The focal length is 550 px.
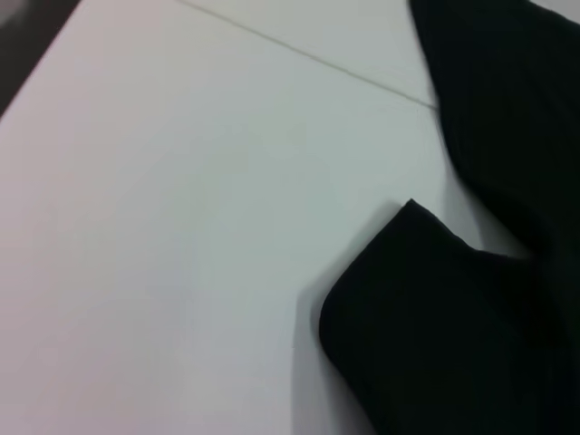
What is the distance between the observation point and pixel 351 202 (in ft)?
0.971

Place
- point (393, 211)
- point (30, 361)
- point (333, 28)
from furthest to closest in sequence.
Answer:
point (333, 28)
point (393, 211)
point (30, 361)

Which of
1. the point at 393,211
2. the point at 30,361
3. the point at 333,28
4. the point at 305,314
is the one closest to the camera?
the point at 30,361

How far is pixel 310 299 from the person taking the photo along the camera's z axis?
9.69 inches

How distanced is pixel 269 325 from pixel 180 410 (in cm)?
5.1

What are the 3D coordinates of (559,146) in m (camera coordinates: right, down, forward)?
(0.205, -0.055, 0.414)

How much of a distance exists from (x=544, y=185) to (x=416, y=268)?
153 mm

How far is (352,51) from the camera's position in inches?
15.54

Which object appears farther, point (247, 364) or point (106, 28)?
point (106, 28)

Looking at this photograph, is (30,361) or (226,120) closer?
(30,361)

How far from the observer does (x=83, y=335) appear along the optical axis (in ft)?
0.644

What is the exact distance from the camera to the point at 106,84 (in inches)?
10.98

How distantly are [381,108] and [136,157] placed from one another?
17.9cm

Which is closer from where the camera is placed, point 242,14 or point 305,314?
point 305,314

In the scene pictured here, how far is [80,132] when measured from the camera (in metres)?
0.252

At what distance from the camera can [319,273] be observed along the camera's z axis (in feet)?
0.845

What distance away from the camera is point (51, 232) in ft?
0.706

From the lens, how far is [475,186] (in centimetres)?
35.3

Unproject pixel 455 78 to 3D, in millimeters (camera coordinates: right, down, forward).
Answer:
(131, -109, 427)

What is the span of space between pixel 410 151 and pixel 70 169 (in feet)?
0.669

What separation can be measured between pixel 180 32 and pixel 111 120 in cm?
9.6

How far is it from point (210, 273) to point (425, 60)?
0.287 meters

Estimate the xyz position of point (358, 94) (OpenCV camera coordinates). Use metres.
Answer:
(0.049, -0.083, 0.367)
